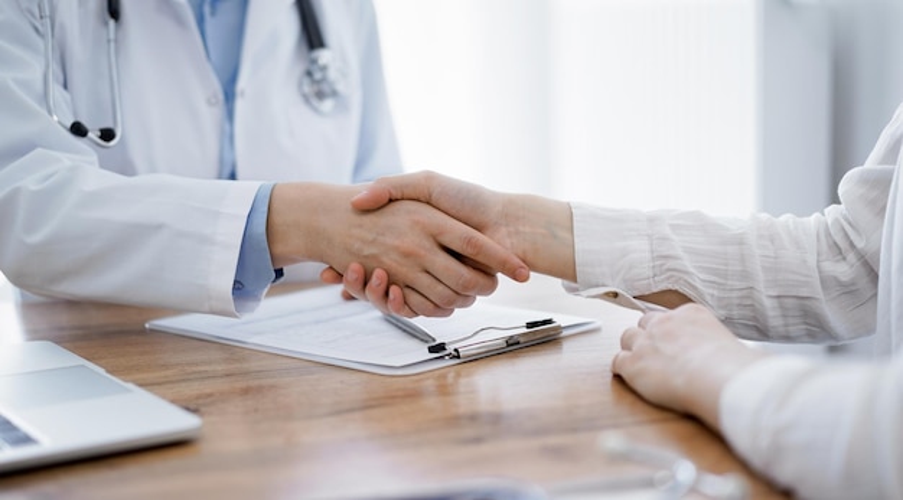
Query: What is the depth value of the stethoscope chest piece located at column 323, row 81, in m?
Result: 1.39 metres
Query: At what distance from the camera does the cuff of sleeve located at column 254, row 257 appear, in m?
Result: 1.05 metres
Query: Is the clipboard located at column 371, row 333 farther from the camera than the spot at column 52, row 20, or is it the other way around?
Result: the spot at column 52, row 20
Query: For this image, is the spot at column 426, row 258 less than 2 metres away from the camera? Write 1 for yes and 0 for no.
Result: 1
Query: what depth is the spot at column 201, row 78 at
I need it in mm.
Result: 1311 millimetres
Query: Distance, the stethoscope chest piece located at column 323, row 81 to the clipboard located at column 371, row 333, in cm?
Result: 44 centimetres
